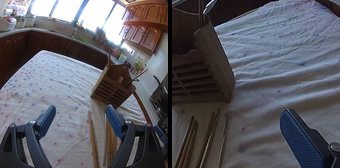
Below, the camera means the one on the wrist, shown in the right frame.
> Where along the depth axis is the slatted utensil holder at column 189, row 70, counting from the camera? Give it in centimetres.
27.4 centimetres.
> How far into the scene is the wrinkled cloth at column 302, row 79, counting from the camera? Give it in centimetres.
30.5 centimetres.
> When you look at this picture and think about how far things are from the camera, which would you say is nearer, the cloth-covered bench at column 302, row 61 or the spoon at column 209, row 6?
The spoon.
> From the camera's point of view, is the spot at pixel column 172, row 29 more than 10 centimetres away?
Yes.
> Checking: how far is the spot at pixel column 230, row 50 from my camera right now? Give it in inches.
17.8 inches.
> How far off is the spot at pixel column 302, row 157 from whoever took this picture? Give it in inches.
3.6 inches.
